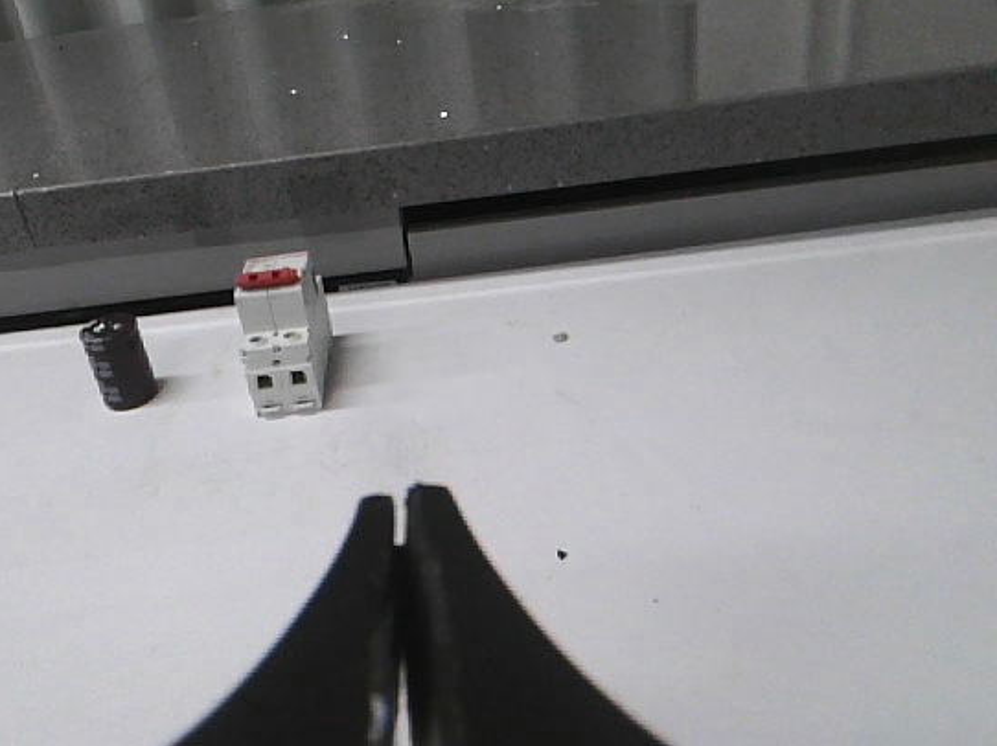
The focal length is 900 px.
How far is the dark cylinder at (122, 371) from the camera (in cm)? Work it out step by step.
Physical size ~ 5.3 cm
Opposite edges: (103, 316), (134, 406)
Apparent size = sqrt((134 - 103)**2 + (406 - 316)**2) = 95 px
Distance from the camera = focal length * physical size / apparent size = 900 * 5.3 / 95 = 50.2 cm
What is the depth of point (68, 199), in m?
0.552
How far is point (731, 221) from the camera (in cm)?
57.3
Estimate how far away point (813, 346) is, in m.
0.461
